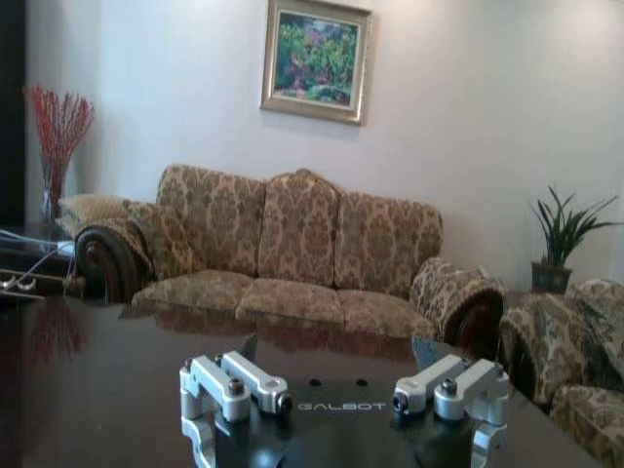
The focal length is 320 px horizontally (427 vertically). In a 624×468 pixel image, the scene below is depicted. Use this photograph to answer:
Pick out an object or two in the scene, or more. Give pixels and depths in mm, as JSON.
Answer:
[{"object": "framed painting", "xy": [317, 60], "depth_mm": 2485}, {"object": "potted plant", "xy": [557, 240], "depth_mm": 2368}]

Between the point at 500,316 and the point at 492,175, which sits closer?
the point at 500,316

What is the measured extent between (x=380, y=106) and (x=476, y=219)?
1.05 meters

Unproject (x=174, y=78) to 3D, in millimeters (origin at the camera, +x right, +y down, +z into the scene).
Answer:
(-1109, -950, 2487)

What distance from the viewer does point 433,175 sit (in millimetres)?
2575

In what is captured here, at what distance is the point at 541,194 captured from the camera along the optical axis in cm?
260.3

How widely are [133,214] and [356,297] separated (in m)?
1.38

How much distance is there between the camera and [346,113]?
2.53 metres

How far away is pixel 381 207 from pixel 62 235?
2.16m

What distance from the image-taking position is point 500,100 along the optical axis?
8.354 feet

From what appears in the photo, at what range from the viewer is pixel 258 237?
2.25 meters

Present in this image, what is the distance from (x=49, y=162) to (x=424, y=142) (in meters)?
2.84

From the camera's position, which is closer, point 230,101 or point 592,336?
point 592,336

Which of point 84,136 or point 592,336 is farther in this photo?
point 84,136

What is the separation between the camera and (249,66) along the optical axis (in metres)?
2.50

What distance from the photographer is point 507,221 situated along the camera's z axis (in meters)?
2.61

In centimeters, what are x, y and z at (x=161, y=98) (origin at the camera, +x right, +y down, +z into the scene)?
(-121.2, -83.2, 249.4)

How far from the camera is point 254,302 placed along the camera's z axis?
65.72 inches
